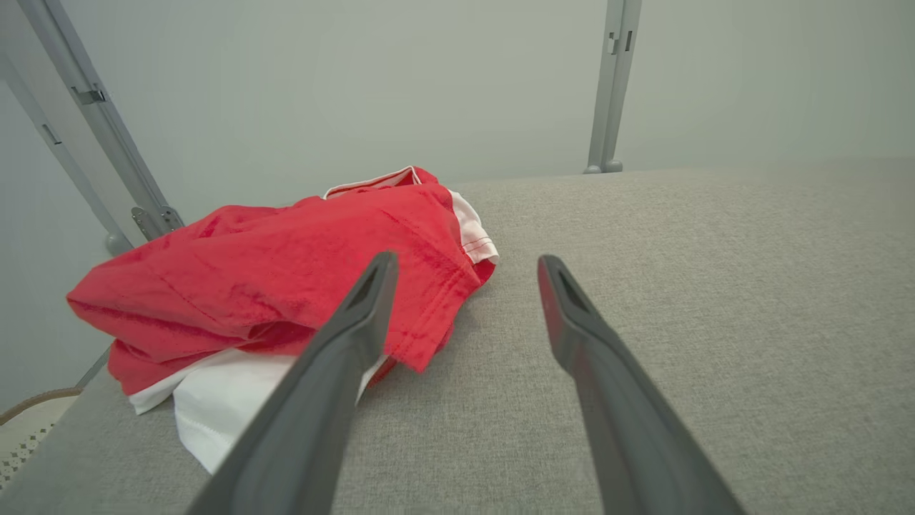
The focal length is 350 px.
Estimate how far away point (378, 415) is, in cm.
20.3
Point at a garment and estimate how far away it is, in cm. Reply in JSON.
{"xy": [287, 279], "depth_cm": 18.5}
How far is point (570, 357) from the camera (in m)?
0.082
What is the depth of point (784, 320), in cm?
22.5
